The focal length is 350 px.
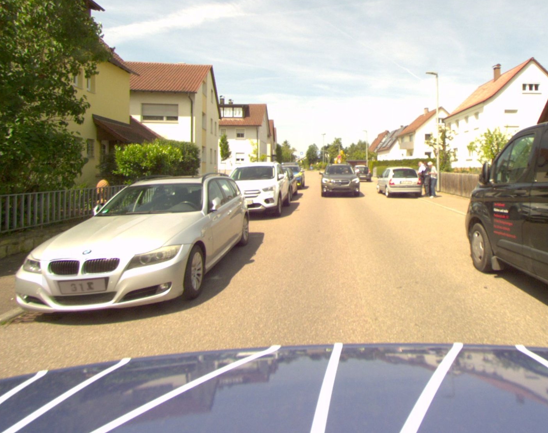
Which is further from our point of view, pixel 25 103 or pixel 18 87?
pixel 25 103

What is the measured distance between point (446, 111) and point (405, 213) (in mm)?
45602

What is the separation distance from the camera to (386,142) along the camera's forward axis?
232 ft

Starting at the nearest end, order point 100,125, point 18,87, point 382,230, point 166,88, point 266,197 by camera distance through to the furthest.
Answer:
point 18,87
point 382,230
point 266,197
point 100,125
point 166,88

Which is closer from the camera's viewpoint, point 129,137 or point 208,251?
point 208,251

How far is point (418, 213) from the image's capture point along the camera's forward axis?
11236 millimetres

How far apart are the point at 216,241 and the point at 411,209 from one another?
359 inches

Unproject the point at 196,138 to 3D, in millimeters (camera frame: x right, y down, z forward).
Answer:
(-5205, -5569, 25952)

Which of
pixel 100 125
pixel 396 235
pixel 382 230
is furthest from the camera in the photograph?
pixel 100 125

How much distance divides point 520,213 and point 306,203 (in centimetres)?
1192

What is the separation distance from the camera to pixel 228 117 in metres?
44.1

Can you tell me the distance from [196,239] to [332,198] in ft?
40.6

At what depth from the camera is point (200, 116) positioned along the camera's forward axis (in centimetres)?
2735

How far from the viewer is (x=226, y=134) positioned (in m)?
39.9

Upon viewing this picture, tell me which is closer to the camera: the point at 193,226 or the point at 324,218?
the point at 193,226

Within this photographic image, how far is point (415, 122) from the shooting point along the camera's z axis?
2163 inches

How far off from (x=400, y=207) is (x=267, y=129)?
40.1 meters

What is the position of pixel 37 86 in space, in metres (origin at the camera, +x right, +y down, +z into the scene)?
(-4.74, -2.72, 8.02)

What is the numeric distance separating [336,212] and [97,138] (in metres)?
11.0

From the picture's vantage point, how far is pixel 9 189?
25.3 feet

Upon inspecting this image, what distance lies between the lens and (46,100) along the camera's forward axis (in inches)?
327

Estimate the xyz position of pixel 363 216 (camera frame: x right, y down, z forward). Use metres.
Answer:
(2.91, 0.01, 11.01)

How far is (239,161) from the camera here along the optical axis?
144 ft
